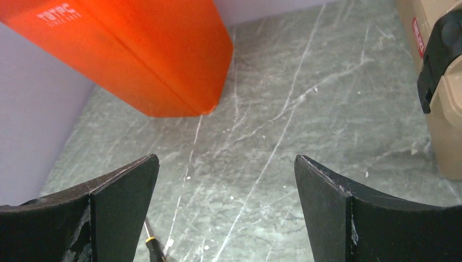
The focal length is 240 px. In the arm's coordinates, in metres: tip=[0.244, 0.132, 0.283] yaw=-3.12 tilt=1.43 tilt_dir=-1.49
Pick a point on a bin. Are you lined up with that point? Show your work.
Bin: pixel (136, 55)
Spot straight below the gripper: (306, 226)
Gap right in the picture ≈ -0.197 m
Gap up in the picture ≈ 0.244 m
Picture right, in the arm's axes = (cos(yaw), sin(yaw)) = (cos(-3.12), sin(-3.12)) = (-1.000, -0.022)
Picture up, in the arm's axes = (-sin(yaw), cos(yaw)) = (0.022, -1.000)
Move = gap right × picture right + gap up × picture up = -0.197 × (-1.000, -0.022) + 0.244 × (0.022, -1.000) = (0.202, -0.240) m
Target = tip + move = (0.244, 0.132) + (0.202, -0.240) = (0.446, -0.108) m
Length of the move = √(0.202² + (-0.240)²) = 0.314 m
Lined up (within 0.02 m)? 0.314 ≥ 0.02, so no
